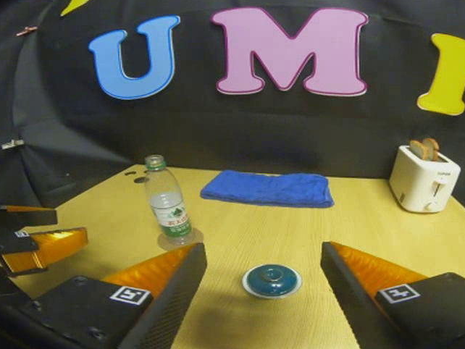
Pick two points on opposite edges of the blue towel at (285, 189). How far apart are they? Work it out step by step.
True span ≈ 35.8 cm
Endpoints: (206, 186), (329, 191)
Span in the image = √((329 - 206)² + (191 - 186)²) = 123 px
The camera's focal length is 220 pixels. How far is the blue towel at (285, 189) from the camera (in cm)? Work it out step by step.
Depth = focal length × true span / span in the image = 220 × 35.8 / 123 = 64.0 cm
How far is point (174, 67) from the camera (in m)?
0.492
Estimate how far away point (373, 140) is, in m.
0.571
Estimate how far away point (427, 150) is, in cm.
47.3
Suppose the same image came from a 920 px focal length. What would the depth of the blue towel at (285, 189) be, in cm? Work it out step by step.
Depth = focal length × true span / span in the image = 920 × 35.8 / 123 = 267.8 cm
